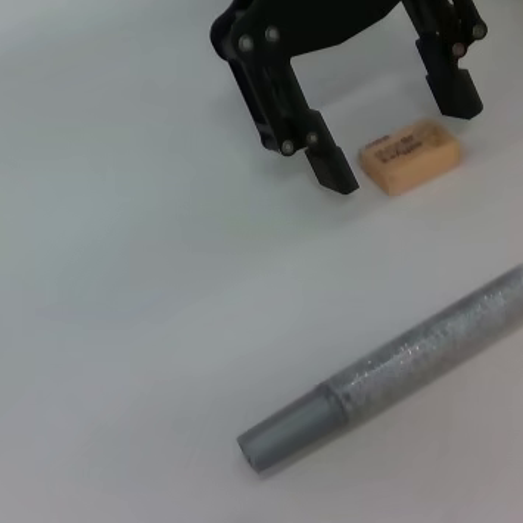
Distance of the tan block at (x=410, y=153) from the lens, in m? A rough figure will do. 0.34 m.
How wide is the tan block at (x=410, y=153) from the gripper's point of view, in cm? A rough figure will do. 2 cm.
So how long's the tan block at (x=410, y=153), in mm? 35 mm.
